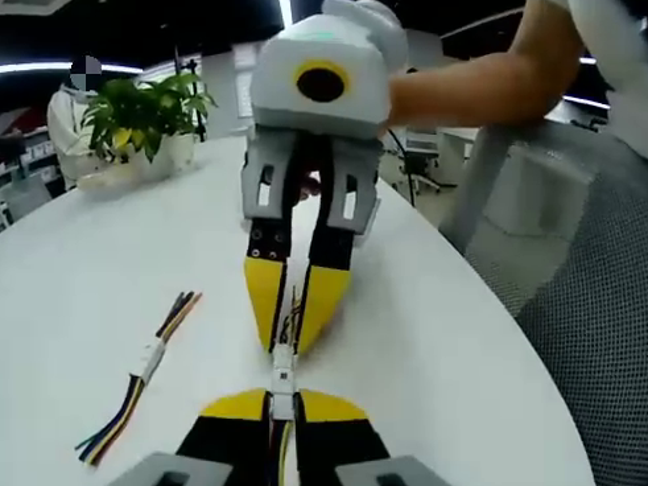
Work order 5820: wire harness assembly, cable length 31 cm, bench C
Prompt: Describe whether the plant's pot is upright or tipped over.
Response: The plant's pot is standing upright.

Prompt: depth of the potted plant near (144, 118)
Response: 20.8 inches.

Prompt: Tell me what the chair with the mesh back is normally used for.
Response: Sitting on

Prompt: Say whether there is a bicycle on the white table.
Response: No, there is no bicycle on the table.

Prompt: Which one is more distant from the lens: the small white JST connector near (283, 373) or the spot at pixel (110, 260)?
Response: The spot at pixel (110, 260).

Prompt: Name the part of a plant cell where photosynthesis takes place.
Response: The chloroplast

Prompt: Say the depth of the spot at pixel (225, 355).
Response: 6.1 inches.

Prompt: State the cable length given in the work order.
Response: 31 cm

